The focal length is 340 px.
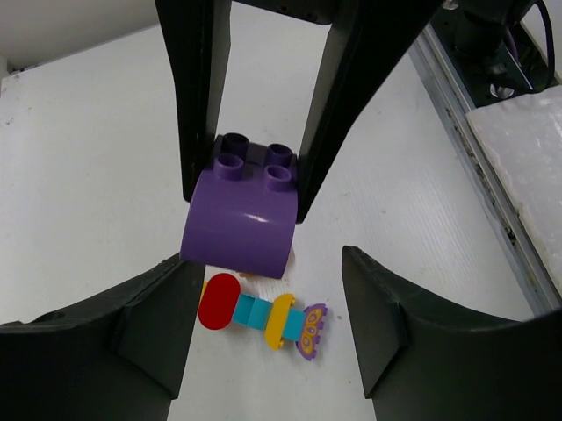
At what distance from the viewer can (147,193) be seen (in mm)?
505

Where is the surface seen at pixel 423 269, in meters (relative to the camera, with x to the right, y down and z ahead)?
(0.168, 0.065, 0.409)

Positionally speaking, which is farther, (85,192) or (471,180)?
(85,192)

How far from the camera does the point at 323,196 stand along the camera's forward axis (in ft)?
1.51

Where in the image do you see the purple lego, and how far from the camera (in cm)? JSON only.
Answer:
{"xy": [241, 215], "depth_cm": 10.2}

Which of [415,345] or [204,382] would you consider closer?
[415,345]

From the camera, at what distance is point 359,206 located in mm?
447

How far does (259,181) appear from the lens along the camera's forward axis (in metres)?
0.11

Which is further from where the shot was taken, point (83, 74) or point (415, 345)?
point (83, 74)

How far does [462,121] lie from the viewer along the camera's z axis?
461 mm

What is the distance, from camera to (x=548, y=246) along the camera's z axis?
390 millimetres

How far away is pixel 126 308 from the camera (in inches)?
3.21

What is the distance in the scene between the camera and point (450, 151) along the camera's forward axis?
451mm

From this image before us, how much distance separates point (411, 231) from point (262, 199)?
36.1cm

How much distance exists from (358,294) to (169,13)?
99mm

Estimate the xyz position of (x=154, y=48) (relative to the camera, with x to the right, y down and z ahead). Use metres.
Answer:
(-0.227, -0.293, 0.599)

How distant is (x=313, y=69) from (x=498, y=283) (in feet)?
1.28

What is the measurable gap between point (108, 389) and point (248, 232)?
0.05 meters
